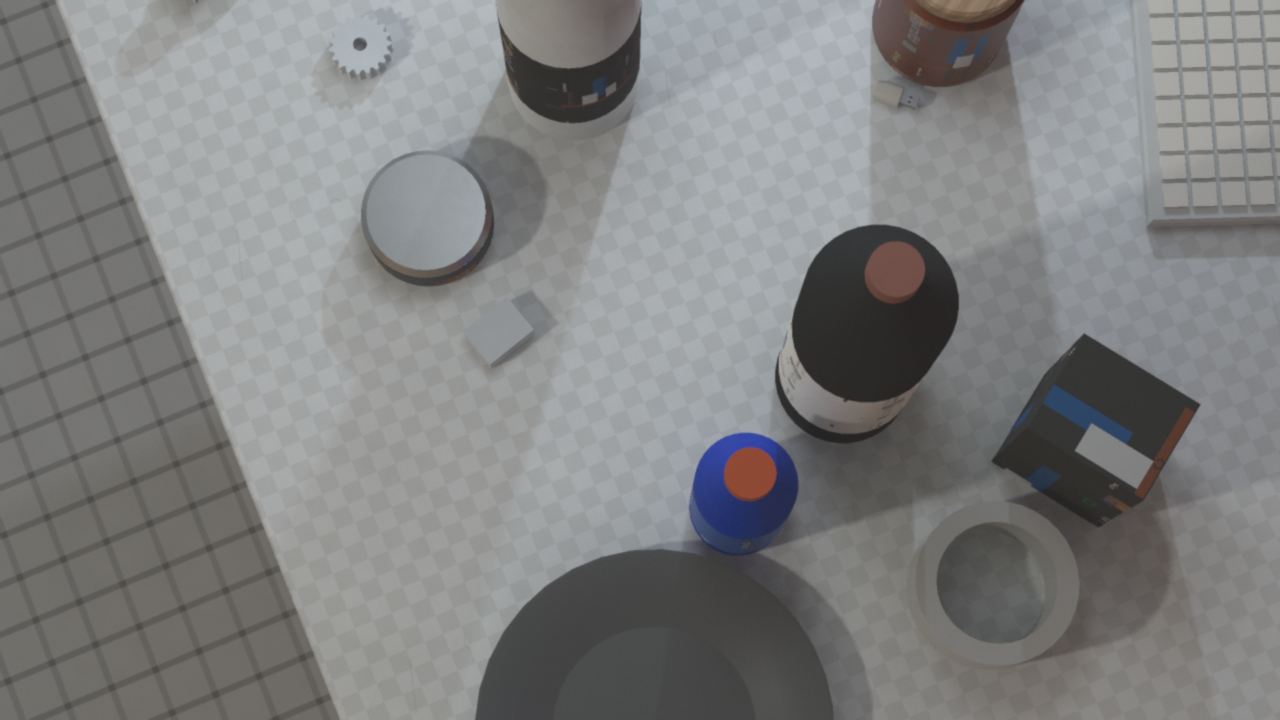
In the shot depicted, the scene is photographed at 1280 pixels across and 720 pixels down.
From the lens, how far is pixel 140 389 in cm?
244.9

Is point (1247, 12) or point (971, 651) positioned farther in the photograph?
point (1247, 12)

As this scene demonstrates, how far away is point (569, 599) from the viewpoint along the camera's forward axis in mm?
1494

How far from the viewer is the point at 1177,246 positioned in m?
1.557

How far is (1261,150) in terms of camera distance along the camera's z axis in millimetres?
1556

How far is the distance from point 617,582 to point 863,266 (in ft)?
1.091

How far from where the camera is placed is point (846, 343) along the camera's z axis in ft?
4.227

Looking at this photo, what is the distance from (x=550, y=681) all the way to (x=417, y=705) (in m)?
0.086

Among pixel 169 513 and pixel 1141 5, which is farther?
pixel 169 513

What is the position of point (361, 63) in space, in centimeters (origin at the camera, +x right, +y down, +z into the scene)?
(-18.5, -19.7, 156.2)

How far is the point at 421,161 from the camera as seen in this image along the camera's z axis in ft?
5.015

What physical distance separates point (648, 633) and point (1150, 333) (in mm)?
384

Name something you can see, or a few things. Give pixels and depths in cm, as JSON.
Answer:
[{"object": "bottle", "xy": [864, 332], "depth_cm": 127.5}]

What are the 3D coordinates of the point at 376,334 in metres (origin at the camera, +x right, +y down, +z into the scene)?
(-0.173, -0.017, 1.542)

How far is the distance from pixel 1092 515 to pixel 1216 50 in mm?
326

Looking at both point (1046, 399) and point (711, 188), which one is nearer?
point (1046, 399)

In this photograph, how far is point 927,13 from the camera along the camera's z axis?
1.457m

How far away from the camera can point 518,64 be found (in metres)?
1.452
